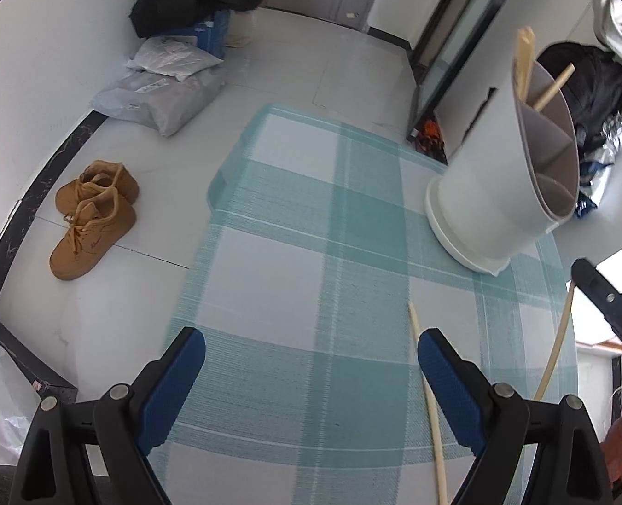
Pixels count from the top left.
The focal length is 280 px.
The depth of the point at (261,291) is 7.1in.
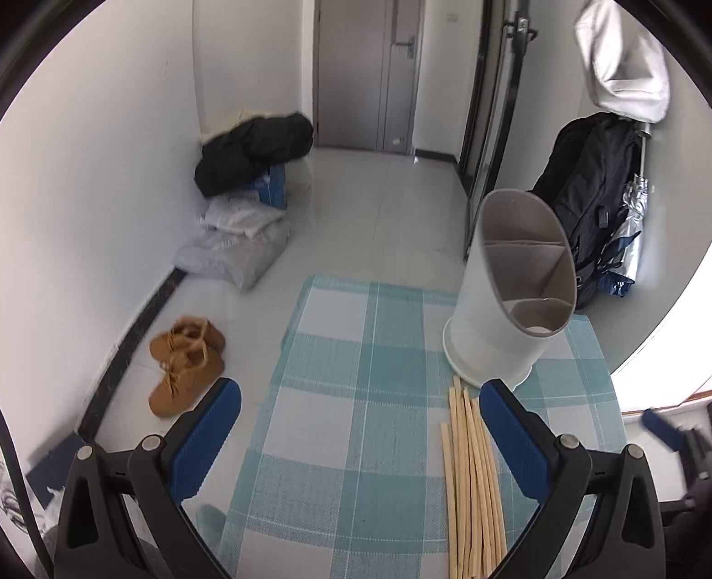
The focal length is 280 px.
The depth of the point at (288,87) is 64.5in.
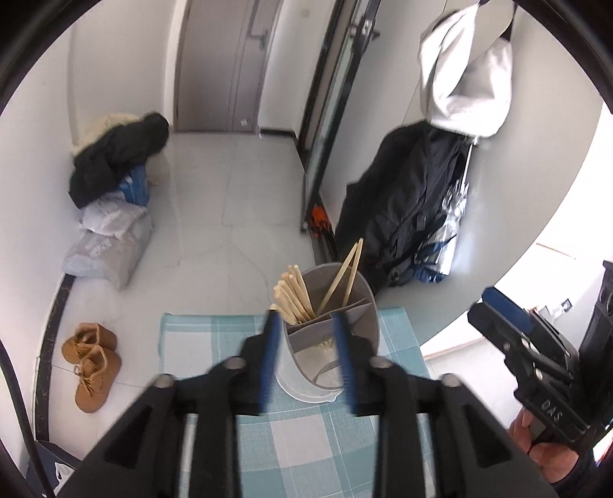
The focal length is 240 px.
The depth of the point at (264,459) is 8.9in.
